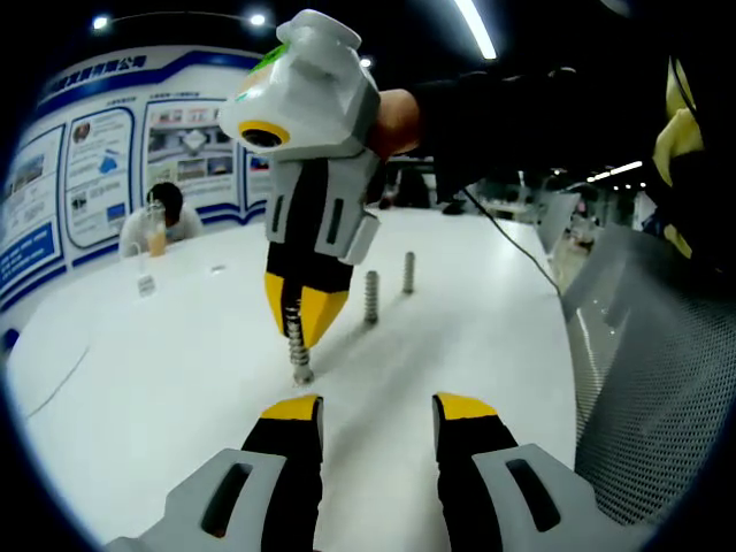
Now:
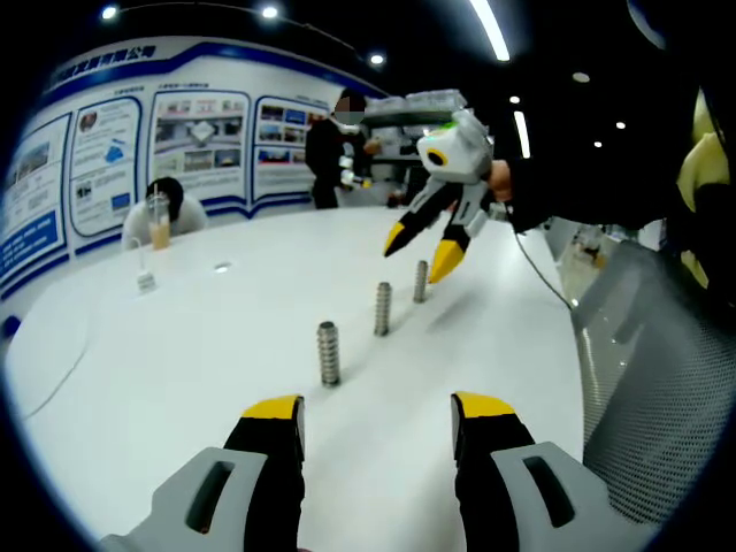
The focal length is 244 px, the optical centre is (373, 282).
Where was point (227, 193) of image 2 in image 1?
[220, 201]
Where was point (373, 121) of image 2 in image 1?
hidden
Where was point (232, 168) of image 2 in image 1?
[225, 176]
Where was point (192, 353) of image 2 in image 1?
[190, 347]
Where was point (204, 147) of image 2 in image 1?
[196, 156]
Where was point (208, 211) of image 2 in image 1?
[203, 218]
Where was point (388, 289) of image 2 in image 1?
[375, 277]
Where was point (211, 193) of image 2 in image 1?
[204, 202]
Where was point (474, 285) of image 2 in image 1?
[463, 276]
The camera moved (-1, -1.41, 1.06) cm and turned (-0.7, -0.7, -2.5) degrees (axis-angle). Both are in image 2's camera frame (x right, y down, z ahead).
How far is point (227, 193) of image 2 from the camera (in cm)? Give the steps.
Same point in image 1: (220, 201)
Lens distortion: too large to triangulate
Estimated depth: about 176.9 cm
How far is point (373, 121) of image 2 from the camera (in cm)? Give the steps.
Same point in image 1: hidden, so can't triangulate
Estimated depth: about 260.3 cm
